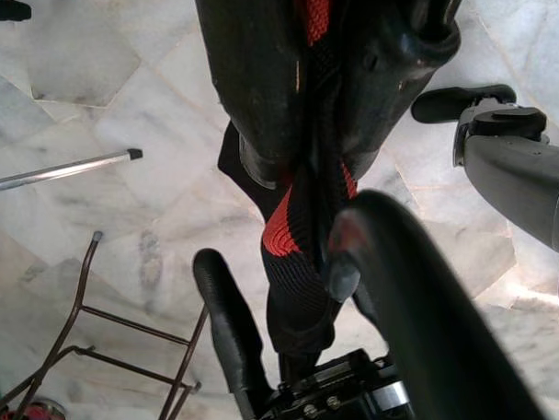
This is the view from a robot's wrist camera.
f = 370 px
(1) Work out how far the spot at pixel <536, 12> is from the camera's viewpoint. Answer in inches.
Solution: 25.5 inches
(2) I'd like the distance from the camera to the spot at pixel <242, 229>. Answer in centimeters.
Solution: 100.0 centimeters
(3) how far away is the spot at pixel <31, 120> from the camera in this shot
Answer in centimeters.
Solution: 94.9 centimeters
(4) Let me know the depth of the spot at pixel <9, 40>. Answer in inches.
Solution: 33.9 inches
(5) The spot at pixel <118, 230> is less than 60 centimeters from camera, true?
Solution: nope
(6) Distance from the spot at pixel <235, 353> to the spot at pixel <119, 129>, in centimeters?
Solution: 88.5 centimeters
